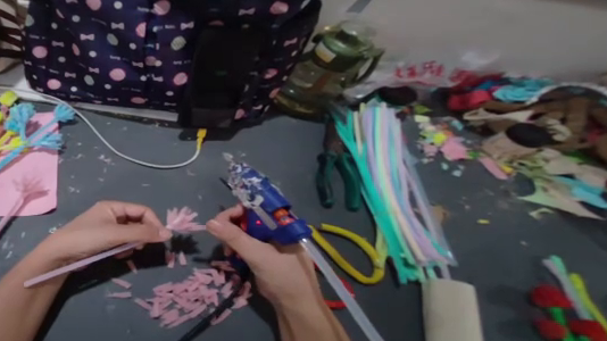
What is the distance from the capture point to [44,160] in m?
0.378

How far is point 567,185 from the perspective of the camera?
756 millimetres

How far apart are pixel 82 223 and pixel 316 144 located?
15.62 inches

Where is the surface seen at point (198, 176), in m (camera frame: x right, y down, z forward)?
(-0.130, 0.011, 0.468)

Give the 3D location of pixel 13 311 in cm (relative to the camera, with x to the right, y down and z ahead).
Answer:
(-22.6, 16.0, 23.3)

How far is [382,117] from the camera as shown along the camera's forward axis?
62.2 cm

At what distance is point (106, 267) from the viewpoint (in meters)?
0.340

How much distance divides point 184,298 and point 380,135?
1.334ft

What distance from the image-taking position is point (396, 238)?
51.1cm

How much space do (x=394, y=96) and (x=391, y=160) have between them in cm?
16.4

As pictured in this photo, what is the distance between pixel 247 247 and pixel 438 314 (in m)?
0.261

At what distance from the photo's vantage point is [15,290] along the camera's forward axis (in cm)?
23.7

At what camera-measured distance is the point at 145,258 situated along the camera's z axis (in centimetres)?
37.0

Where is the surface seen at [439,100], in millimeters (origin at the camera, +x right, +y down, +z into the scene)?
(212, -161, 789)

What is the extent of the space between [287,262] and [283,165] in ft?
0.833

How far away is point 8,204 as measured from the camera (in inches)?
12.46

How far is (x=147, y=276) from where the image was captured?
0.357 metres
